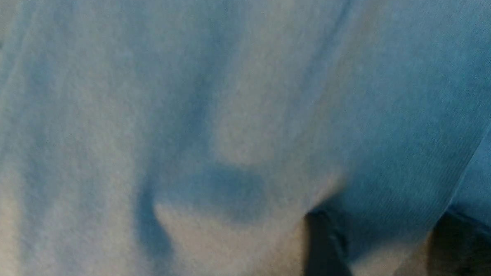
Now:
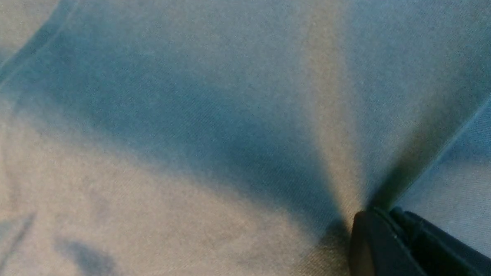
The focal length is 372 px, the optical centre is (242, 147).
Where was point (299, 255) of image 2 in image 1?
out of view
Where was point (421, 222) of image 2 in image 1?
on the gripper
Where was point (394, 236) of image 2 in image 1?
on the gripper
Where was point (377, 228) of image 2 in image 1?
on the gripper
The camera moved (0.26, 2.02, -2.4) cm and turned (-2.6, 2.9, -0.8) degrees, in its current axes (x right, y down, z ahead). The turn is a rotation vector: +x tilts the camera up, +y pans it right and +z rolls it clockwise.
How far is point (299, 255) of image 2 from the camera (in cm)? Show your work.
Match in image 1: out of view, so can't triangulate
Depth ≈ 13.5 cm
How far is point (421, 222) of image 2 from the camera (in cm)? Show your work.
Match in image 1: it moves with the camera, so can't triangulate
Depth ≈ 11.1 cm
